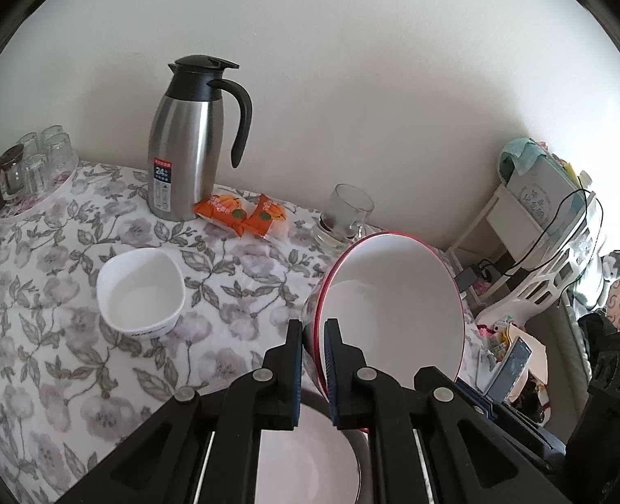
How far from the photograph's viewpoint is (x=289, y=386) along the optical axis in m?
0.073

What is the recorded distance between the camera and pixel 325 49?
354 mm

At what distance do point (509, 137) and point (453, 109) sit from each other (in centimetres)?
22.3

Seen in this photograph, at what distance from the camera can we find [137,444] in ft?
0.128

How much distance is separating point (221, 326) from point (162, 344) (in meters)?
0.086

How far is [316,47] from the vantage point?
1.149 ft

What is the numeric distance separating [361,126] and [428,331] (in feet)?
1.478

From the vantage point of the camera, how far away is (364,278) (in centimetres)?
17.3

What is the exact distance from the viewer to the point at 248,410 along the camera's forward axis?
5.9 cm

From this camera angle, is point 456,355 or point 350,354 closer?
point 350,354

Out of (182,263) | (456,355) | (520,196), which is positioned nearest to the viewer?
(456,355)

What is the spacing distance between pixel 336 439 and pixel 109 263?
32.9 centimetres

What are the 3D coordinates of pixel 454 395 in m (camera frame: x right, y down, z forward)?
(0.047, 0.046, 0.061)

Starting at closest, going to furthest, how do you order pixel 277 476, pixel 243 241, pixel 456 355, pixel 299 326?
pixel 299 326 < pixel 456 355 < pixel 277 476 < pixel 243 241

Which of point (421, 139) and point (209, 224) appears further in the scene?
point (421, 139)

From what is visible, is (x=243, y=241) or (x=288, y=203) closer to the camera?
(x=243, y=241)

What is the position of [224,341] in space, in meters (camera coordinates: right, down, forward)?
(-0.111, 0.115, 0.297)

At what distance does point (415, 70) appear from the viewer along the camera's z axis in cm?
38.2

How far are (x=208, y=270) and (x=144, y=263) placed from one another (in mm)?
104

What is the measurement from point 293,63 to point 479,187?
586mm

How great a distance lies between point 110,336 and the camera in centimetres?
22.9

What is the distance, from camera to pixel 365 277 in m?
0.172

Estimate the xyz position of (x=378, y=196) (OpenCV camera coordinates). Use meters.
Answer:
(0.169, -0.139, 0.599)
